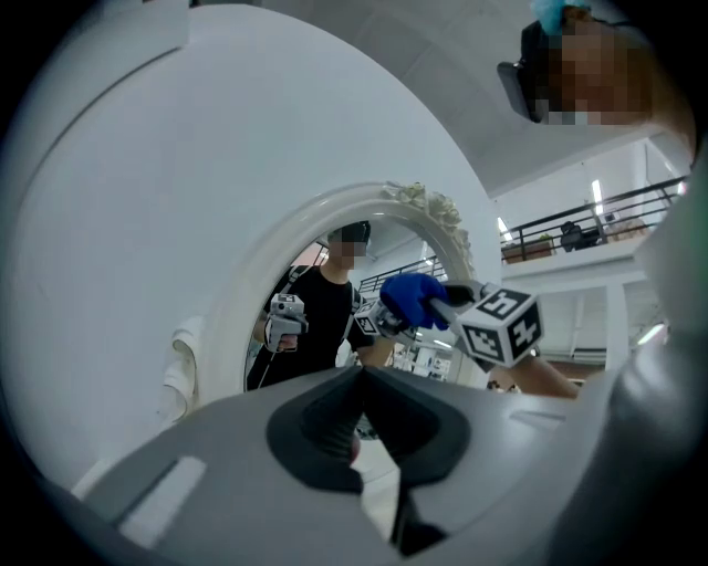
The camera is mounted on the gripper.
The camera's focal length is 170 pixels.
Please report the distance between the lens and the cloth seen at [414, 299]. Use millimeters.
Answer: 278 mm.
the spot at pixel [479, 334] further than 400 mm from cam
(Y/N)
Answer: N.
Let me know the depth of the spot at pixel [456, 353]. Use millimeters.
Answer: 378 mm.
